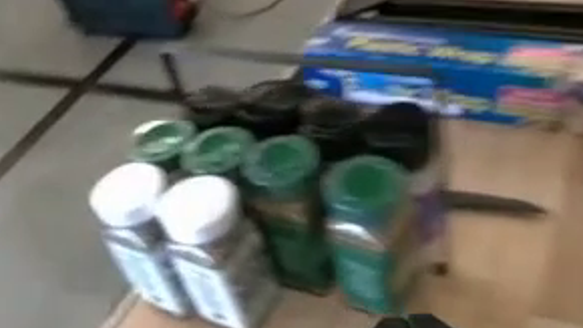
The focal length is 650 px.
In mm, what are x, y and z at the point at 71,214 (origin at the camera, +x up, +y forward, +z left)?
(-148, 1905, 625)

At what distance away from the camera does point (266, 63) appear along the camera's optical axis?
2.243 m

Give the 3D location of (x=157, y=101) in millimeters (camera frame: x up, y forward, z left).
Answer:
(202, 2245, 440)

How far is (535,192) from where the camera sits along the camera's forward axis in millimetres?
534

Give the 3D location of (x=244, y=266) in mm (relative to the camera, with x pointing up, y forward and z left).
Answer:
(-64, 400, 28)

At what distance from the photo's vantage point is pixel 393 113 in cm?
40.1

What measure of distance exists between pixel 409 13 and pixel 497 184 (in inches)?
11.13

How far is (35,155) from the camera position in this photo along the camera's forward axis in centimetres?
216.6

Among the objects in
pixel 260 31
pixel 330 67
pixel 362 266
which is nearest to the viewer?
pixel 362 266

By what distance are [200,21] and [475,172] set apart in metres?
2.182

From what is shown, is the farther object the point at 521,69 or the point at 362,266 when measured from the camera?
the point at 521,69

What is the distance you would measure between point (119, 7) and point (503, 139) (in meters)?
2.189

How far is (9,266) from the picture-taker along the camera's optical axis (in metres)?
1.796

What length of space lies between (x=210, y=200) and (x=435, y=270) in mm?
205

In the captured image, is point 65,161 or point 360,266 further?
point 65,161

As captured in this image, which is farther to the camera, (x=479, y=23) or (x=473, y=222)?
(x=479, y=23)

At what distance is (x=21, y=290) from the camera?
171.8 cm

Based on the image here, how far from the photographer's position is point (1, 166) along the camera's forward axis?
216.6cm

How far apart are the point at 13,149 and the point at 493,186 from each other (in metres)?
1.983

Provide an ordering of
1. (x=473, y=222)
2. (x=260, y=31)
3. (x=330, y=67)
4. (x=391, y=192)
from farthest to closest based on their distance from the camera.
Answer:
(x=260, y=31), (x=330, y=67), (x=473, y=222), (x=391, y=192)

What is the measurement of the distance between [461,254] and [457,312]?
5.6 cm

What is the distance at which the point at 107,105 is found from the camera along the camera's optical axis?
228.9 cm

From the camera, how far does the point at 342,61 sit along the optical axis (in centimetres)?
64.6
